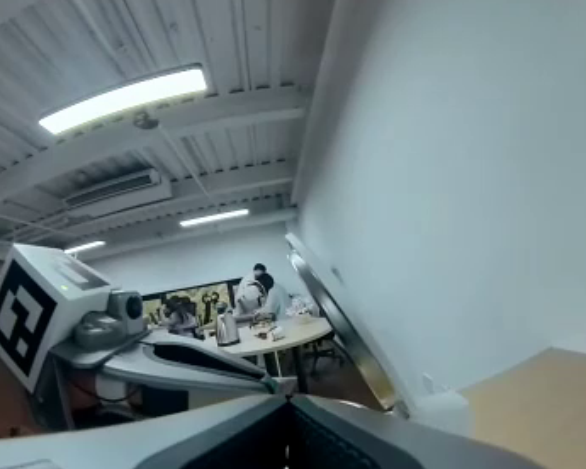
* **the surface at 157,48 camera distance:** 5 ft
* **the surface at 428,203 camera depth:** 4 ft
* **closer to camera (the surface at 411,220 vs the surface at 250,45):** The surface at 411,220
* **the surface at 250,45 to the surface at 393,184 straight line:** 5 ft
* **3D dist the surface at 56,352 to the surface at 157,48:** 7 ft
* **the surface at 393,184 camera distance:** 4 ft
* **Distance (the surface at 428,203, the surface at 61,337):** 4 ft
